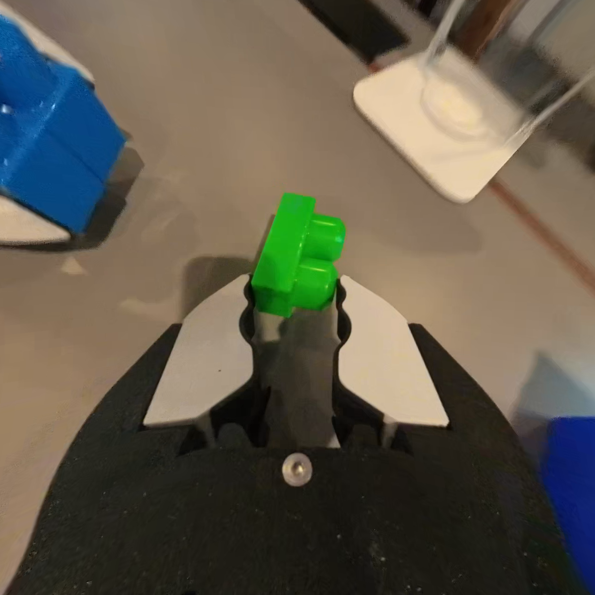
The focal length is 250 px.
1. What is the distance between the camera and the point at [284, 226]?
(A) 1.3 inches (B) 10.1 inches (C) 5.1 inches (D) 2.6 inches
C
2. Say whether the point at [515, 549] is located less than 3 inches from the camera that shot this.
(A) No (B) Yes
B
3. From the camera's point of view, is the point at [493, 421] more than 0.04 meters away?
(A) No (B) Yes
B
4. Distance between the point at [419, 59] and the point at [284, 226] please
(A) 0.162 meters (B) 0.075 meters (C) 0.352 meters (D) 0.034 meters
C
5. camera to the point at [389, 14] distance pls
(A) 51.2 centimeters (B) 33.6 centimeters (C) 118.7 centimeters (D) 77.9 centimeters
B
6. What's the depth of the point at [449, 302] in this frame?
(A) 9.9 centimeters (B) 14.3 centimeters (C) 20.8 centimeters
C
